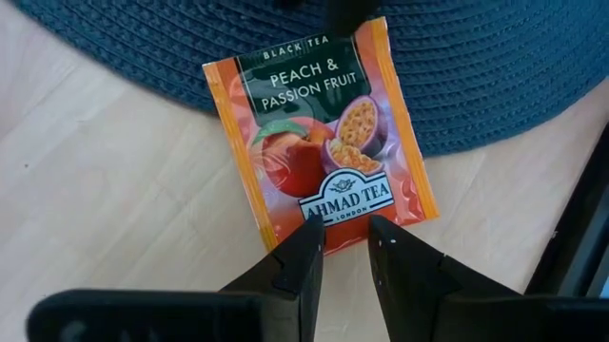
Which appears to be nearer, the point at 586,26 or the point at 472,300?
the point at 472,300

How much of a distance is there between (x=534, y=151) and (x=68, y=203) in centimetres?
17.9

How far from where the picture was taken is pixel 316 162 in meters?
0.106

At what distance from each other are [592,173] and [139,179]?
0.617 ft

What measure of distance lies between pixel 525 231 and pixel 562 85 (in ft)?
0.223

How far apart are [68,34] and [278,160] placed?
0.080 m

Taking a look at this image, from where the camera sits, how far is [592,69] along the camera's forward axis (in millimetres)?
140

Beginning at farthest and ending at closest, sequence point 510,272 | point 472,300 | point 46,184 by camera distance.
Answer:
point 510,272 → point 46,184 → point 472,300

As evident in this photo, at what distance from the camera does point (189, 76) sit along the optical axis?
105 millimetres

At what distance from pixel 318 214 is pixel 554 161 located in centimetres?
11.1

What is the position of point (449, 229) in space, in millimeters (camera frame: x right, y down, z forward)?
(56, 22, 121)

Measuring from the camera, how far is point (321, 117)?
106mm

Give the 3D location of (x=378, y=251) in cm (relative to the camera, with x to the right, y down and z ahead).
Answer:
(2.1, 2.3, 9.1)

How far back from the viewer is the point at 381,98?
0.109m

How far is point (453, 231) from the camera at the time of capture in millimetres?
122

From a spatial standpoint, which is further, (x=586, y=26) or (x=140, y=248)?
(x=586, y=26)

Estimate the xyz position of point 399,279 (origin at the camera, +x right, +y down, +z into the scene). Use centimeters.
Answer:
(2.3, 2.7, 7.7)

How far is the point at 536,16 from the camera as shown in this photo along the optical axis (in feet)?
0.447

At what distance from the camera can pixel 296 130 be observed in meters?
0.105

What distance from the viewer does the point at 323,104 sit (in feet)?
0.349

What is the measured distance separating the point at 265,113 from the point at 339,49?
3.4cm

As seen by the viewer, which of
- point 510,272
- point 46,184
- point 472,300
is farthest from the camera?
point 510,272

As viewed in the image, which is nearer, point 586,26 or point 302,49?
point 302,49
